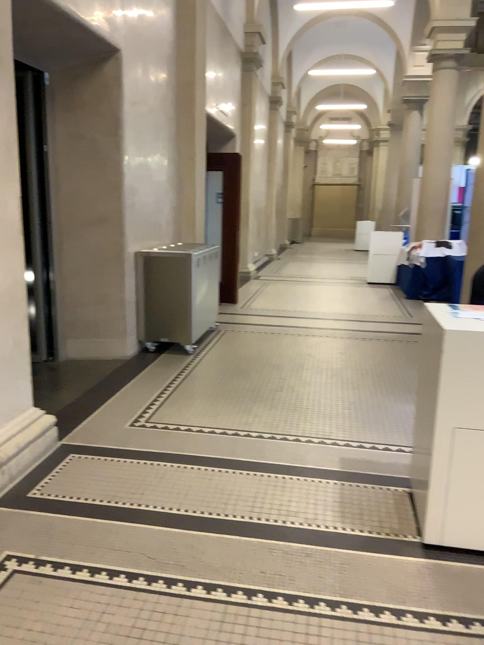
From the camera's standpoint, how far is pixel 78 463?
303 cm

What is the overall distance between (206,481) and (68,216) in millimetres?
2982

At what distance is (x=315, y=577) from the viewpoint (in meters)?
2.16

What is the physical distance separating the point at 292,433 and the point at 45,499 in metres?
1.56

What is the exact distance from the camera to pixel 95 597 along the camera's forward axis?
2.02 meters

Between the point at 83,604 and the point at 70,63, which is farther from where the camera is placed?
the point at 70,63

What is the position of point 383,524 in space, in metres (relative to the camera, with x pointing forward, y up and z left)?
(2.51, -0.97, -0.66)

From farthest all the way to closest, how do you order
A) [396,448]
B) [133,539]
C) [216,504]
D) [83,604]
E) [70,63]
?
1. [70,63]
2. [396,448]
3. [216,504]
4. [133,539]
5. [83,604]

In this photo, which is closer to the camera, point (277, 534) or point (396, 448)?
point (277, 534)

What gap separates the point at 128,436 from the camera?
343 centimetres

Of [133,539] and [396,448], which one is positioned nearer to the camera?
[133,539]

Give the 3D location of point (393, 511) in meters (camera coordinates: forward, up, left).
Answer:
(2.61, -0.95, -0.74)

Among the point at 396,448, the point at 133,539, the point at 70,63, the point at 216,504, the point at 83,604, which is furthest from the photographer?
the point at 70,63

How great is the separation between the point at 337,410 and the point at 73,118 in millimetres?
3332

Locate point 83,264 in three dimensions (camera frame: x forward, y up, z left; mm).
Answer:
(4949, 467, 1449)

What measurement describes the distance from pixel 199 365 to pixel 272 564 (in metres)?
2.81

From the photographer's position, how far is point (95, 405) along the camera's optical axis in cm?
390

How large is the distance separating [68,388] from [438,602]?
3.07 metres

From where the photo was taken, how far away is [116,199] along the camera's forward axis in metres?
4.87

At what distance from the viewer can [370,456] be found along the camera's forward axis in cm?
318

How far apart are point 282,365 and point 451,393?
2796 millimetres

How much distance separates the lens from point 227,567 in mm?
2201

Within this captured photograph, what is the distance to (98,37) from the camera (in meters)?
4.32
